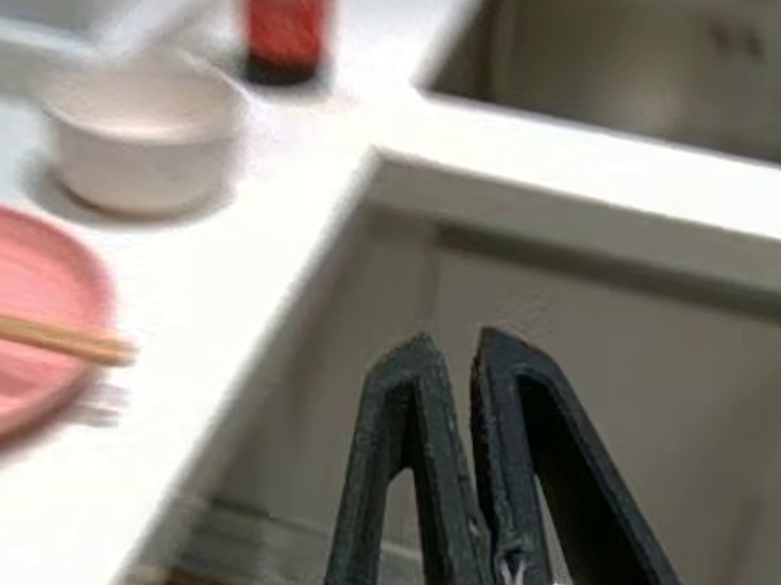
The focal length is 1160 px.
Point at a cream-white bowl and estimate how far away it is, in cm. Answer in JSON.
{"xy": [165, 105], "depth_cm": 69.0}
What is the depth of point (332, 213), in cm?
67.1
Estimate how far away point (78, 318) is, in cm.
54.3
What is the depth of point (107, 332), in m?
0.509
